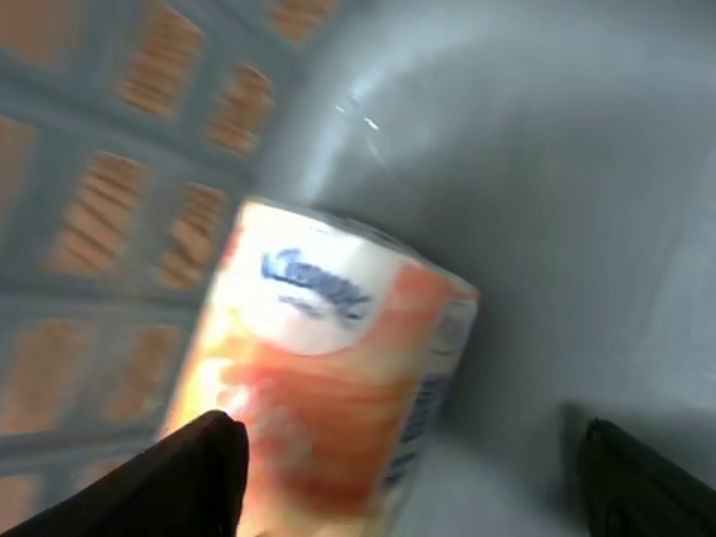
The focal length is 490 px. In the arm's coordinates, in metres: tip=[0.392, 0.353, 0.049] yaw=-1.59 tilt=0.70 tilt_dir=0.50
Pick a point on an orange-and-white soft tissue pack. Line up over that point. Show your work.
Orange-and-white soft tissue pack: at (325, 366)
Going straight down, the gripper lands at: (442, 422)
Gap right in the picture ≈ -0.013 m
Gap up in the picture ≈ 0.015 m
Picture right, in the arm's axes = (cos(yaw), sin(yaw)) = (cos(-1.59), sin(-1.59)) = (-0.019, -1.000)
Picture up, in the arm's axes = (-sin(yaw), cos(yaw)) = (1.000, -0.019)
Move = gap right × picture right + gap up × picture up = -0.013 × (-0.019, -1.000) + 0.015 × (1.000, -0.019) = (0.015, 0.013) m
New position = tip + move = (0.392, 0.353) + (0.015, 0.013) = (0.407, 0.366) m
Length of the move = √(0.015² + 0.013²) = 0.01985 m
Lined up to begin with (within 0.02 m)? 0.01985 < 0.02, so yes
